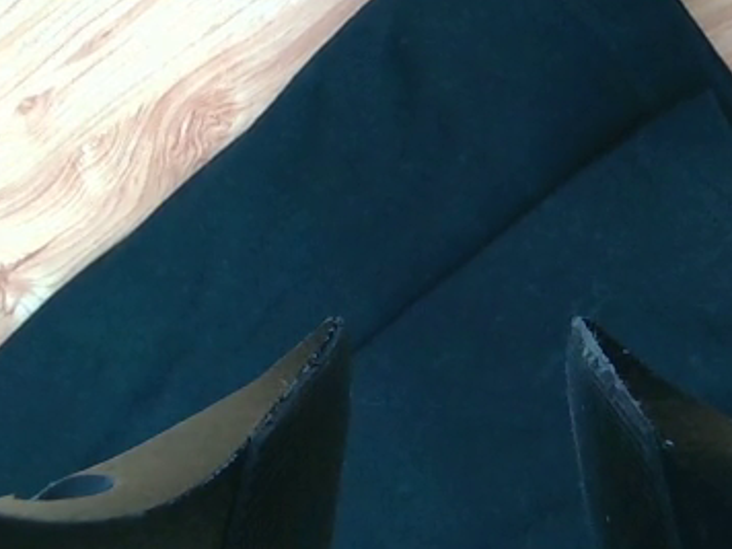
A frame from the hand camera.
Prompt: Do you need to move left to be aligned with the black cloth at (x=523, y=149)? Reply YES or NO.
Response: NO

Prompt: By how much should the gripper move forward to bring its tips level with the black cloth at (x=523, y=149)? Reply in plain English.
Response: Around 7.1 centimeters to go.

